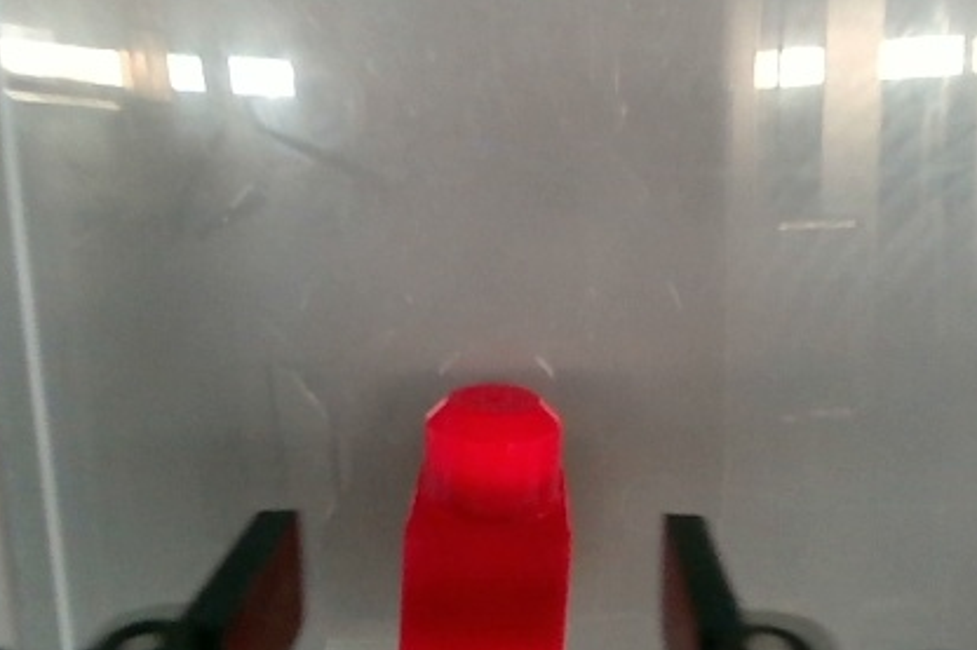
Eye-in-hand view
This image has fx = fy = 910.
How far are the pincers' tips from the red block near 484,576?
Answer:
Right now, the red block near 484,576 is 0.7 cm from the gripper tips.
